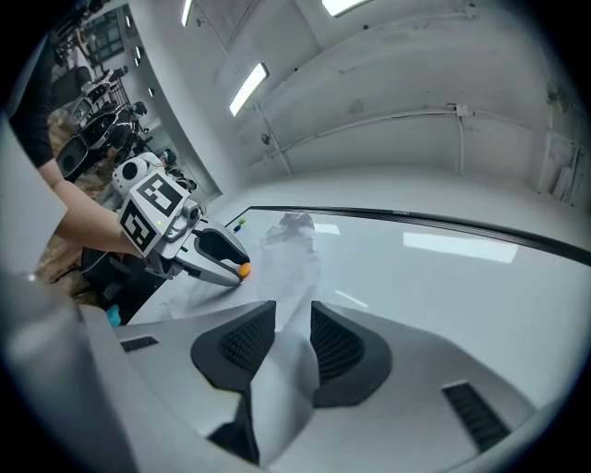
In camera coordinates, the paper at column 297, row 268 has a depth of 7 in.
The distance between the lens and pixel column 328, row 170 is 68 in.
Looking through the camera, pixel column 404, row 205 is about 28 in away.
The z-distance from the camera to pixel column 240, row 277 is 8 in.
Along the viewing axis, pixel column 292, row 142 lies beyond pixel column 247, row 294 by 70 in.
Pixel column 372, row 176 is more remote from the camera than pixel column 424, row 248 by 40 in.
